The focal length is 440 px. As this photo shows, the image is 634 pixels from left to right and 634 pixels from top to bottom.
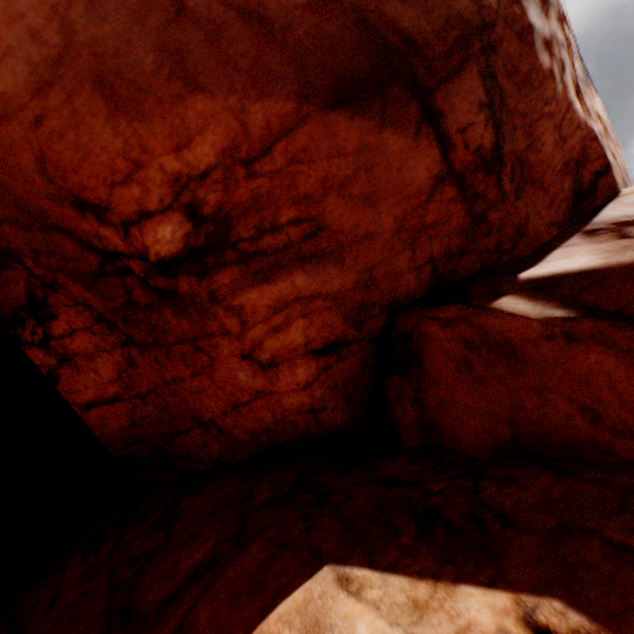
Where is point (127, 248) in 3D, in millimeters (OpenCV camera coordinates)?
(-2181, -810, 5269)

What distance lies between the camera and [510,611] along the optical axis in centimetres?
318

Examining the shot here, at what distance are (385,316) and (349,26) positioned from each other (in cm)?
361

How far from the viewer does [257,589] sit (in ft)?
12.9

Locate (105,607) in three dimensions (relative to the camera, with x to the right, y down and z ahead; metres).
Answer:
(-2.20, 3.03, 5.01)

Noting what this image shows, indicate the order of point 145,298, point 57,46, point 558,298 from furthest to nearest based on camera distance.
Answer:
1. point 145,298
2. point 558,298
3. point 57,46

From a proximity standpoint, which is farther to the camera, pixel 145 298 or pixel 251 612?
pixel 145 298

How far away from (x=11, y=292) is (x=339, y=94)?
4.90 meters

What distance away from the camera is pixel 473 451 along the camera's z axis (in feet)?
15.7

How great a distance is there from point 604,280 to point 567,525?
9.28ft

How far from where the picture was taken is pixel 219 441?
6580 millimetres

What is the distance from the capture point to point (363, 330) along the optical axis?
237 inches

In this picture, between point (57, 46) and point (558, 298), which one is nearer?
point (57, 46)

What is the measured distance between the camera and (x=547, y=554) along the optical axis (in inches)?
136

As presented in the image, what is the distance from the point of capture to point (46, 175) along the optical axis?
4.99m

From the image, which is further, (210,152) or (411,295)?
(411,295)

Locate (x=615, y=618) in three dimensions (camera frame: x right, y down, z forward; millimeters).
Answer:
(2018, 2021, 2949)

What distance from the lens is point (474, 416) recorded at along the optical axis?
480cm

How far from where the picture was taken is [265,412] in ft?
20.2

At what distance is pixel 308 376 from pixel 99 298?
2870 millimetres

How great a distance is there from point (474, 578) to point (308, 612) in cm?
133

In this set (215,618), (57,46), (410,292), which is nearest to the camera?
(215,618)

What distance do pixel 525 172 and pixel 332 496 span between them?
522cm
